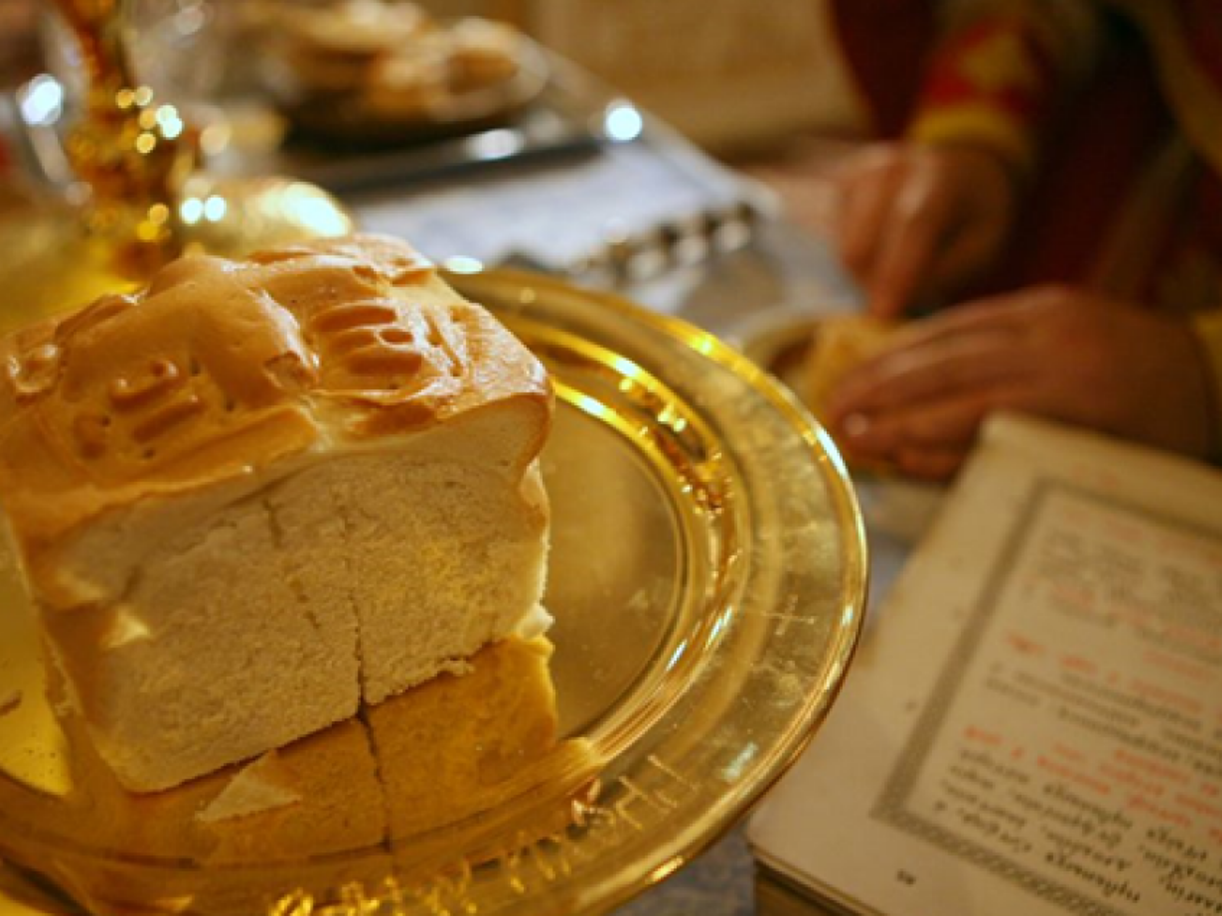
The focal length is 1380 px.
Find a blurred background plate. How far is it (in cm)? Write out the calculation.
Position in the image: (413, 124)
Edge pixels: (292, 121), (544, 91)
Span in the image = √((544 − 292)² + (121 − 91)²) = 254 px
True span ≈ 14.0 cm
Distance = focal length × true span ÷ span in the image = 1380 × 14.0 ÷ 254 = 76.1 cm
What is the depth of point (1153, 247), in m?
0.689
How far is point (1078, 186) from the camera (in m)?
0.740
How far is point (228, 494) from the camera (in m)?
0.305
